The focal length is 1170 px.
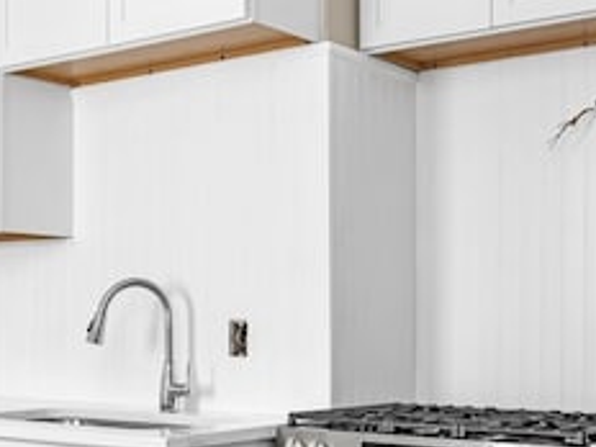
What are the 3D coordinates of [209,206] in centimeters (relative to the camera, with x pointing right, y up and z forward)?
(-26, 5, 343)

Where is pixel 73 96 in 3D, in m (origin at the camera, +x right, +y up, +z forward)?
(-0.73, 0.41, 3.83)

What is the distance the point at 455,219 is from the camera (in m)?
3.39

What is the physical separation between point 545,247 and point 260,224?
783 millimetres

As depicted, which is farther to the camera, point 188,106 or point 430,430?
point 188,106

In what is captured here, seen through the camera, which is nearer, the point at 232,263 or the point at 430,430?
the point at 430,430

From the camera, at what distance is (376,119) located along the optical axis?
131 inches

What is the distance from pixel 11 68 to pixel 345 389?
1412mm

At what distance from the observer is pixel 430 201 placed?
3439mm

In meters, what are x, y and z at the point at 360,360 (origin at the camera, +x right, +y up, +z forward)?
(0.17, -0.38, 3.21)

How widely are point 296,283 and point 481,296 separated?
54 cm

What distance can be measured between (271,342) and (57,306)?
3.08ft

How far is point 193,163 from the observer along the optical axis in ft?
11.4

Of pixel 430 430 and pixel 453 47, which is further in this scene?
pixel 453 47

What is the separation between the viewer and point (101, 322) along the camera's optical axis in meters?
3.36

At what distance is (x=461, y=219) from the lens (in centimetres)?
338

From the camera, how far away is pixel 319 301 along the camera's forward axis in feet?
10.3

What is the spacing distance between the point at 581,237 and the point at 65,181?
1.64 m

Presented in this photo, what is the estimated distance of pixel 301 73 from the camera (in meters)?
3.22

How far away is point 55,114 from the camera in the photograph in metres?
3.78

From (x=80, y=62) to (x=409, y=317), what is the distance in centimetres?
124
